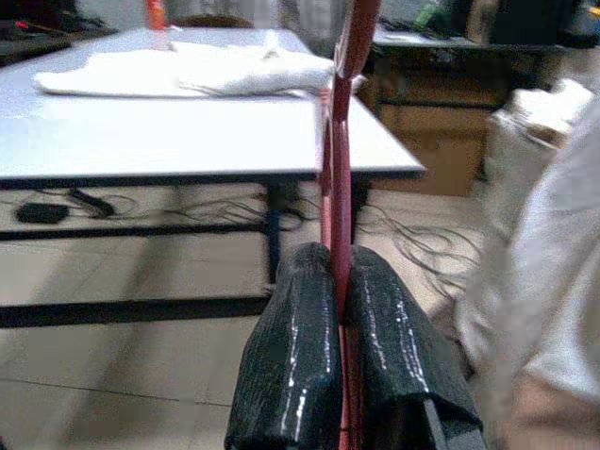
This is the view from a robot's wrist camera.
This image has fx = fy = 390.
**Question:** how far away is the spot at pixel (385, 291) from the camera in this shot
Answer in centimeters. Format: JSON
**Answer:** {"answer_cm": 7.1}

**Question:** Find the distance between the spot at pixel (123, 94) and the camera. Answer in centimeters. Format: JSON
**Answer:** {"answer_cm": 58.6}

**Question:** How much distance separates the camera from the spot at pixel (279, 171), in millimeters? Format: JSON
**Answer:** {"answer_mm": 371}

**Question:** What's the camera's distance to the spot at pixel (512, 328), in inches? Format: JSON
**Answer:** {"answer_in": 17.6}

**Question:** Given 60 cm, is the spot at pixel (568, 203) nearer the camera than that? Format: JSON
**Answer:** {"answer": true}

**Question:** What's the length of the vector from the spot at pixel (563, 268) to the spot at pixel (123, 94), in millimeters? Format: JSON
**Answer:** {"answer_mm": 623}

